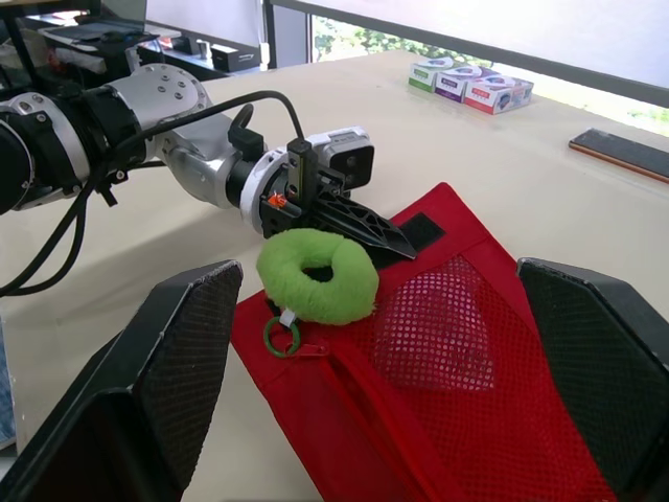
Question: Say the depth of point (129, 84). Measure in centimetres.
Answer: 28.8 centimetres

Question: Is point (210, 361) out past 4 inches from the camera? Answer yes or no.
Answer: No

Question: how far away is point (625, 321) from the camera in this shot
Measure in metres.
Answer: 0.065 metres

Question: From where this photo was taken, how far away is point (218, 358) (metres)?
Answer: 0.085 metres

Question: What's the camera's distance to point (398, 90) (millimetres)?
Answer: 678 millimetres

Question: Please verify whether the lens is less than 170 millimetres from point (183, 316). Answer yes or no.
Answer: Yes

